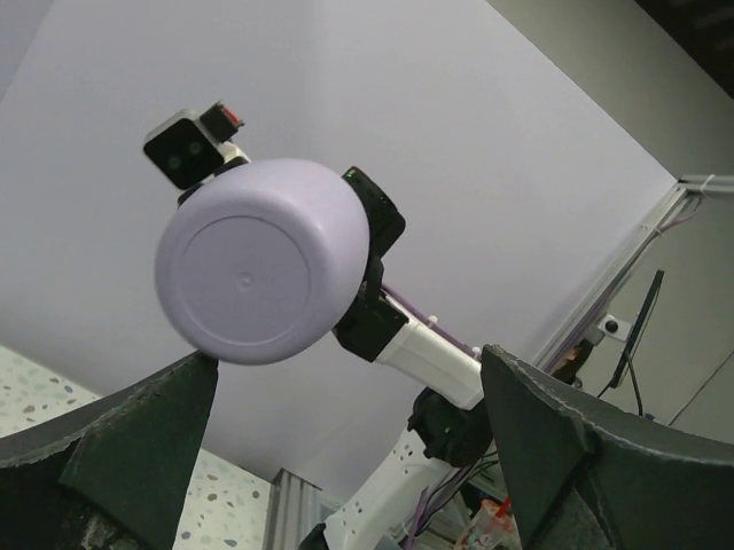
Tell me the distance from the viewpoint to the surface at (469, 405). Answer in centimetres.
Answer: approx. 53.3cm
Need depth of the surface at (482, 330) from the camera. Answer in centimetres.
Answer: approx. 85.6cm
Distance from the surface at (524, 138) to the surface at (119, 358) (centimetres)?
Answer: approx. 82.9cm
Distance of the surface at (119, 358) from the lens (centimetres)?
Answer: approx. 81.8cm
